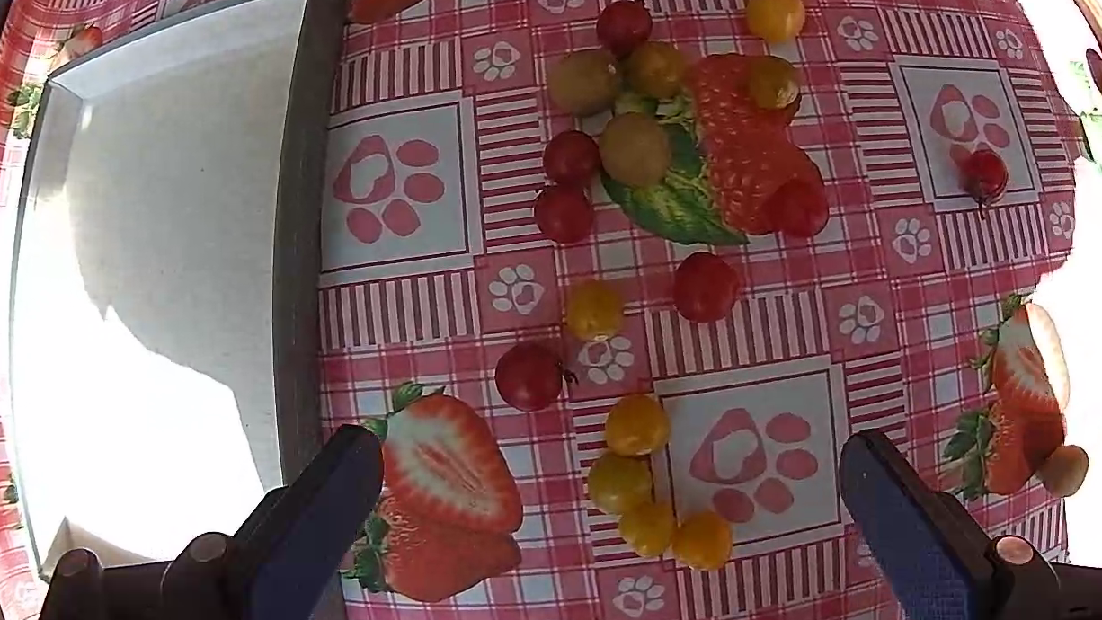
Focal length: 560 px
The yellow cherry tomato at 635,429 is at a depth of 16.5 centimeters.
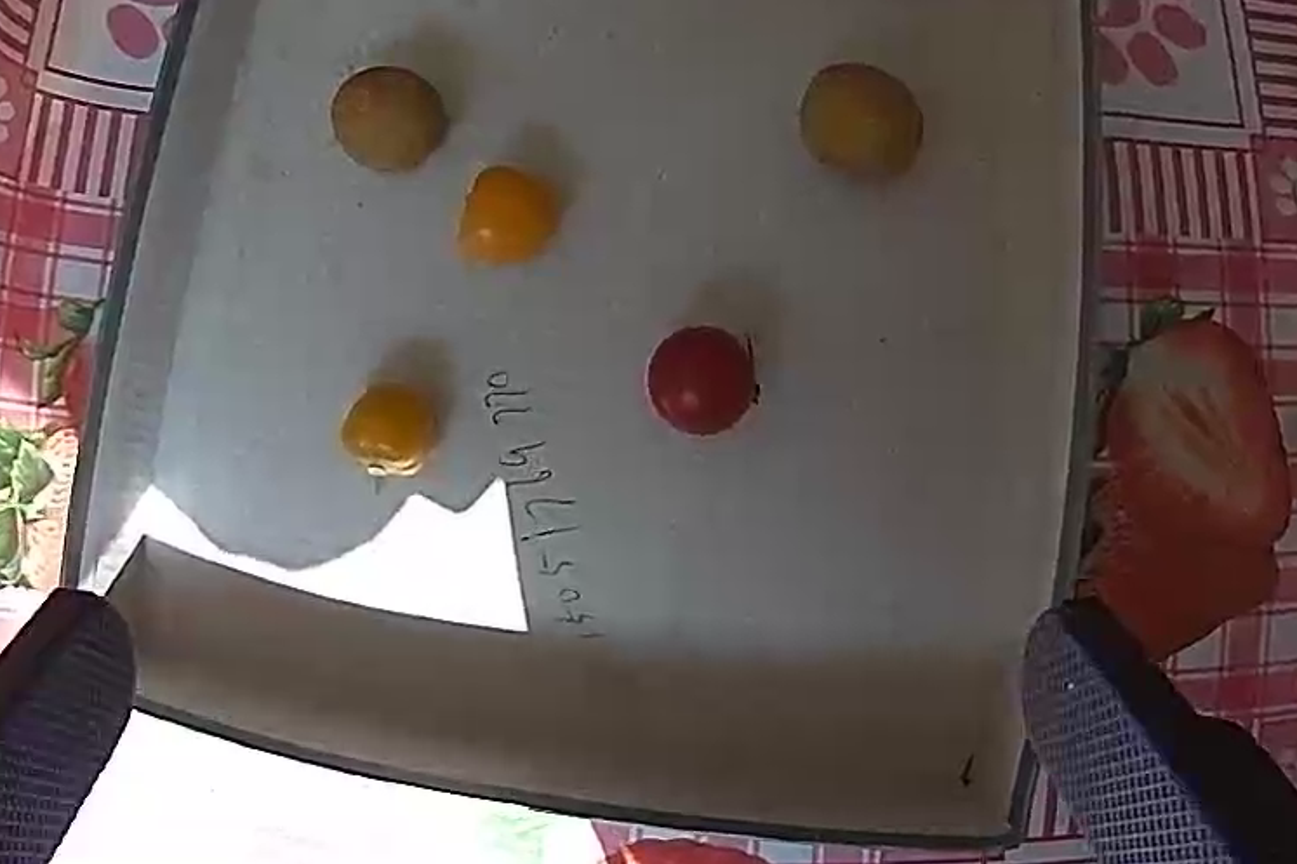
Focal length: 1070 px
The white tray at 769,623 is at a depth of 22.3 centimeters.
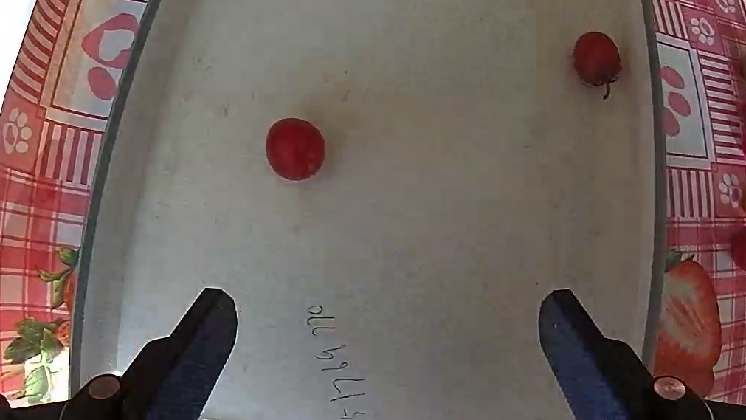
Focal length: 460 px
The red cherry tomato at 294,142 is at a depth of 16.2 centimeters.
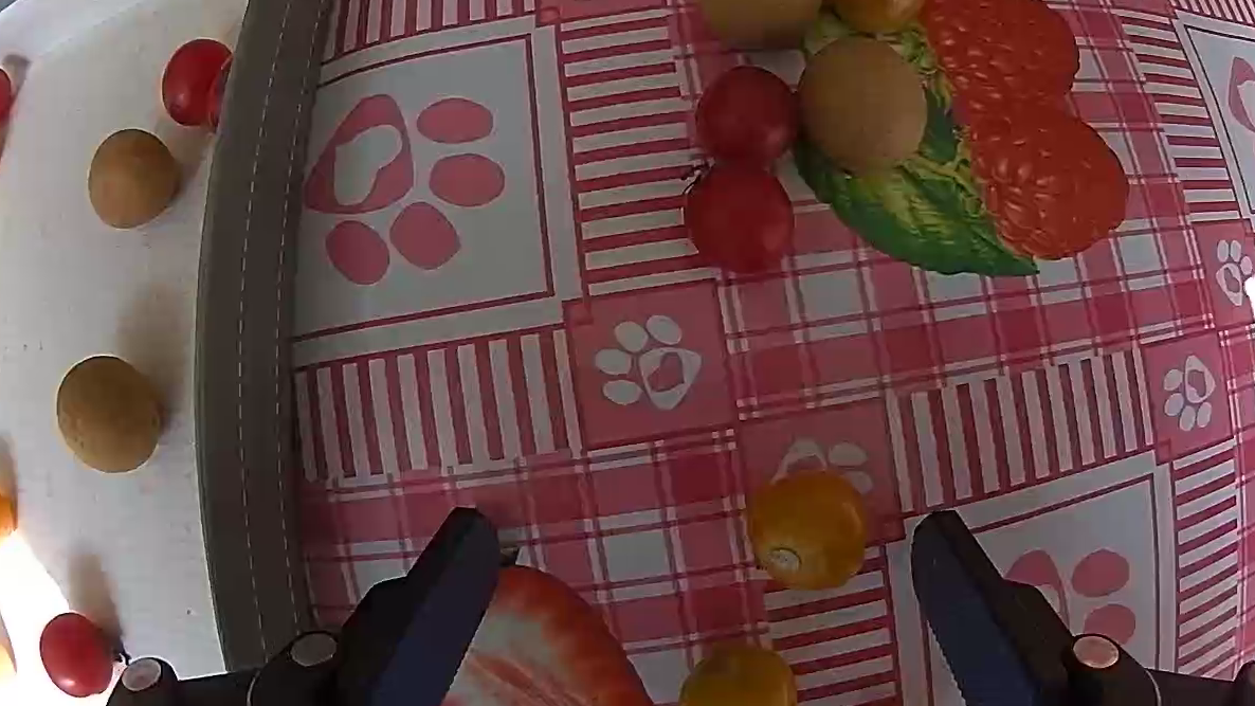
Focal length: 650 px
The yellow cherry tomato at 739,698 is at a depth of 10.2 centimeters.
